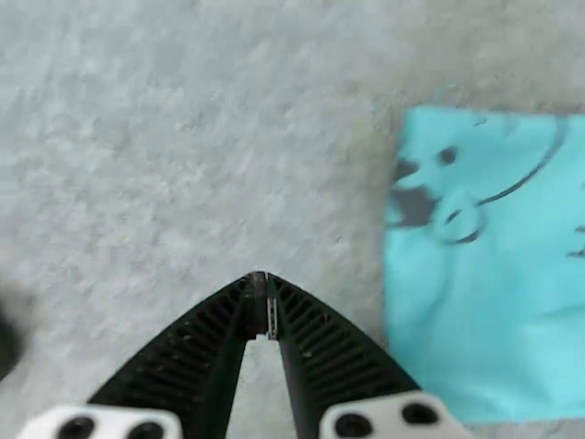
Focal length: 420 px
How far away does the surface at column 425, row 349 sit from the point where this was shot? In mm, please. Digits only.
195
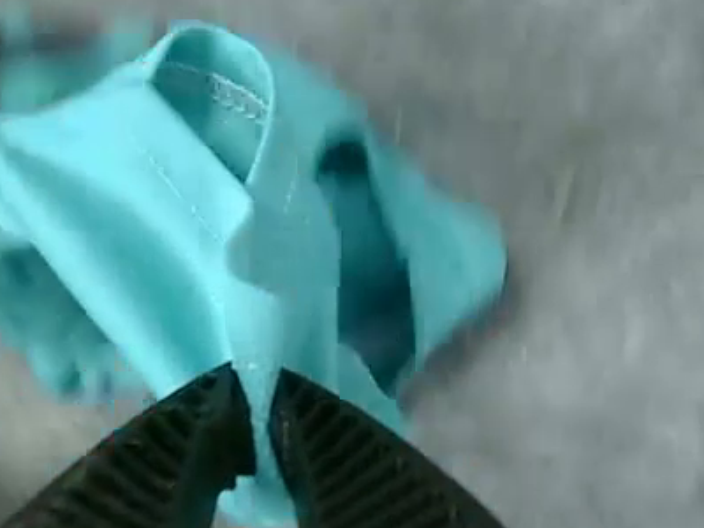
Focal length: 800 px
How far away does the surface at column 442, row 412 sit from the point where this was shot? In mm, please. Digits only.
269
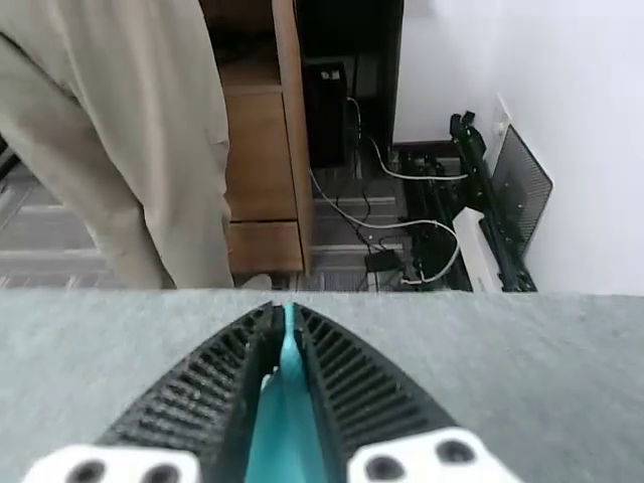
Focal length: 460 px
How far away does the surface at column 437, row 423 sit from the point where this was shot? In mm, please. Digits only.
86
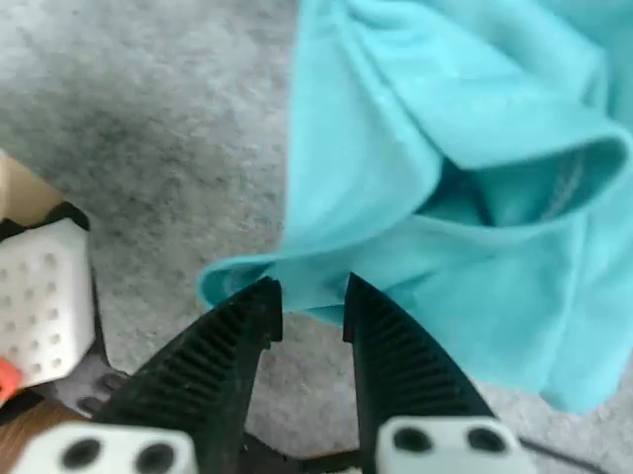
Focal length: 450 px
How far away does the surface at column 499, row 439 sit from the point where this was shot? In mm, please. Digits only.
76
